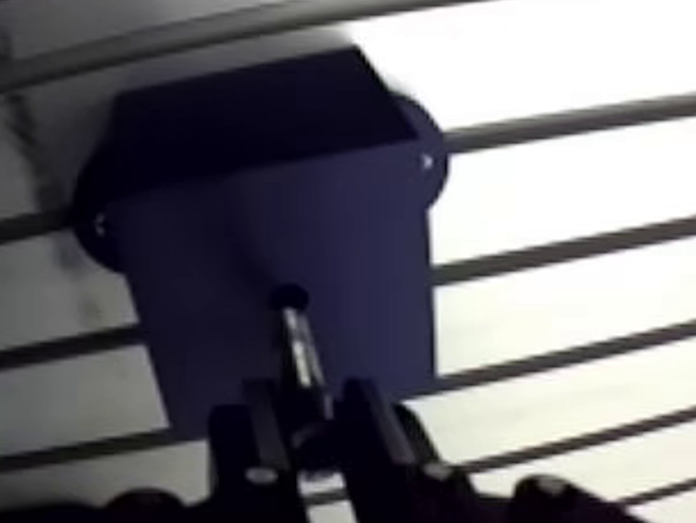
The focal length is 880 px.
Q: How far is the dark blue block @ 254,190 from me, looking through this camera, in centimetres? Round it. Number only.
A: 20
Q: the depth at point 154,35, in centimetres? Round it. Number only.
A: 25
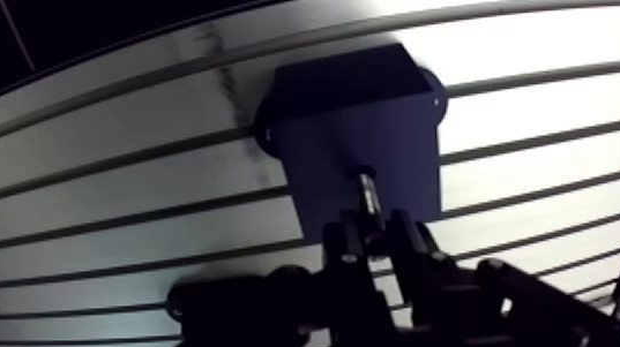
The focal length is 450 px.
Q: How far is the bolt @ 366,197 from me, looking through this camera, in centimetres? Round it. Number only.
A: 19
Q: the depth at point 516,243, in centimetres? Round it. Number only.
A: 34
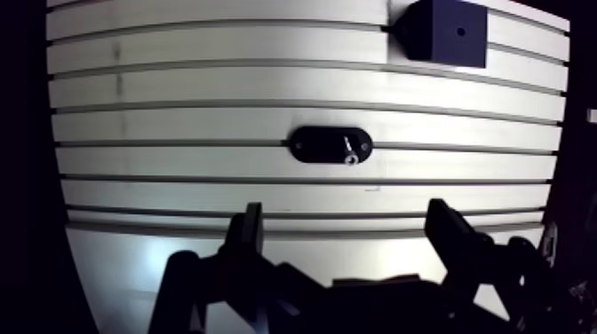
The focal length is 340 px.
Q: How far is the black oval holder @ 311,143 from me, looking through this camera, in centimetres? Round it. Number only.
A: 42
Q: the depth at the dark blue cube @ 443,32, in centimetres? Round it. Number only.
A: 32
